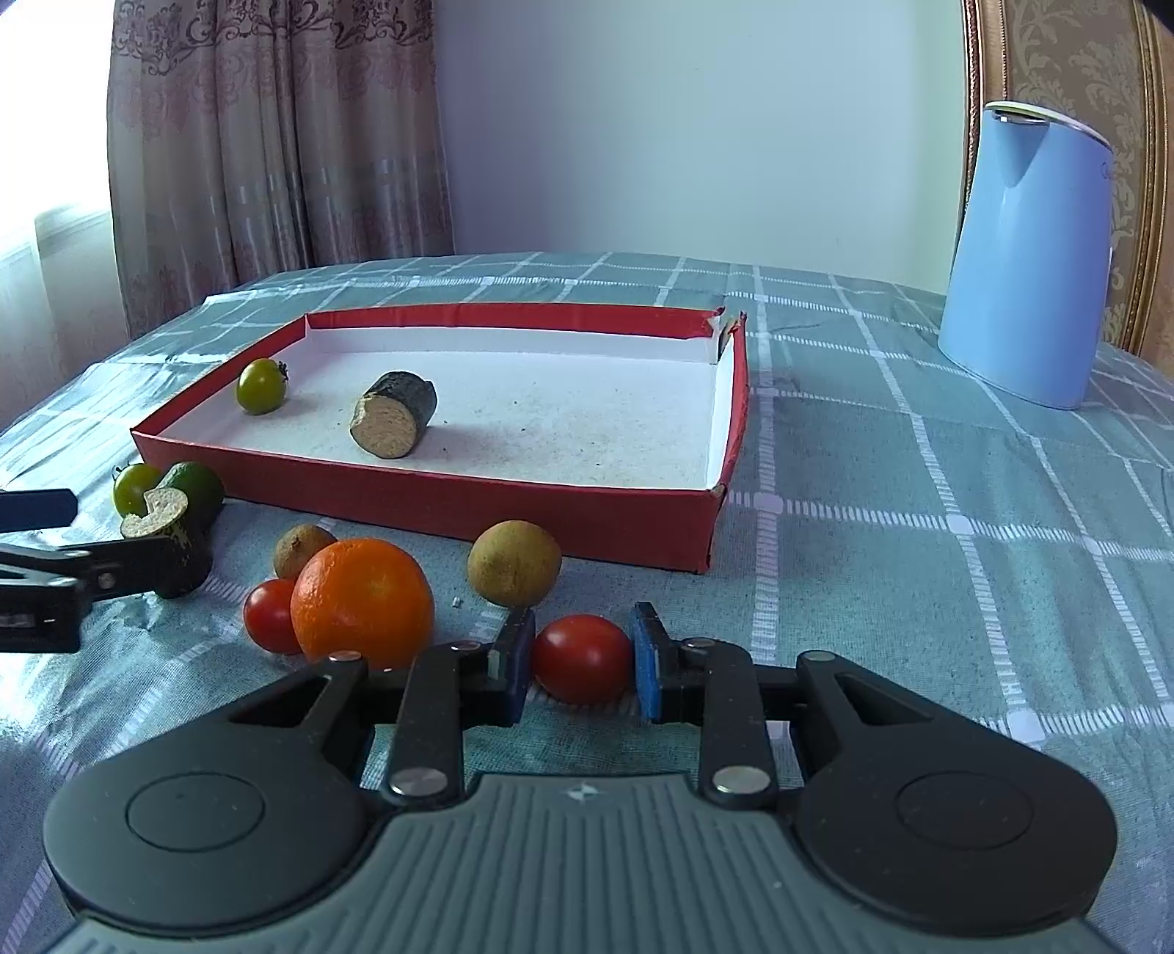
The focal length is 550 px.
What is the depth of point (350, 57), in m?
0.922
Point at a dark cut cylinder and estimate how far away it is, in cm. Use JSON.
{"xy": [393, 412], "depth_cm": 24.5}
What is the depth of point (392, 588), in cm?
15.0
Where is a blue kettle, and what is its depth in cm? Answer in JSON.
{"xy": [1029, 279], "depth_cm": 28.3}
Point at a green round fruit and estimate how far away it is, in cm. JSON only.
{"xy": [263, 382], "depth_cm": 30.2}
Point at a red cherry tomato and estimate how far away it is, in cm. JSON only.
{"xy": [580, 657], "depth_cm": 12.0}
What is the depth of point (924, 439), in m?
0.261
